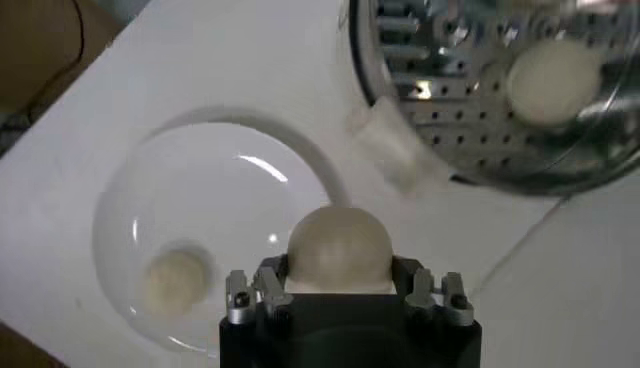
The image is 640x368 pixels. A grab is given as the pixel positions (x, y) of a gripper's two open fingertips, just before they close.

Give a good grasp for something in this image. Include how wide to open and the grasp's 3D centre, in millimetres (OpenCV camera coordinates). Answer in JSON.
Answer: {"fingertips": [[547, 131], [553, 32]], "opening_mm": 89, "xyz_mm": [211, -95, 302]}

